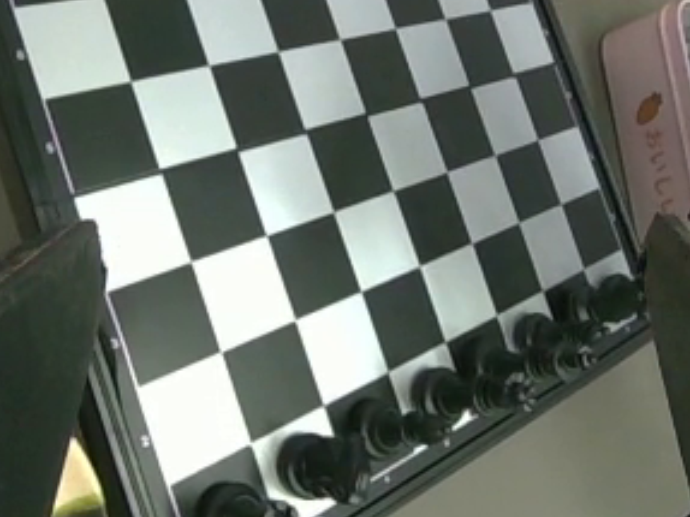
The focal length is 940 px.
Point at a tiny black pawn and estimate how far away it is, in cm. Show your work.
Position in the image: (376, 419)
Edge pixels: (365, 401), (392, 454)
Size in pixels = √((392 - 365)² + (454 - 401)²) = 59 px
Physical size ≈ 2.3 cm
Distance = focal length × physical size / size in pixels = 940 × 2.3 / 59 = 36.6 cm
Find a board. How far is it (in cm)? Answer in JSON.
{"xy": [263, 18], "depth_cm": 40.4}
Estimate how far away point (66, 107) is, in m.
0.340
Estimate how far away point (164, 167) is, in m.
0.357
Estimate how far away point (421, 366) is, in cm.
40.4
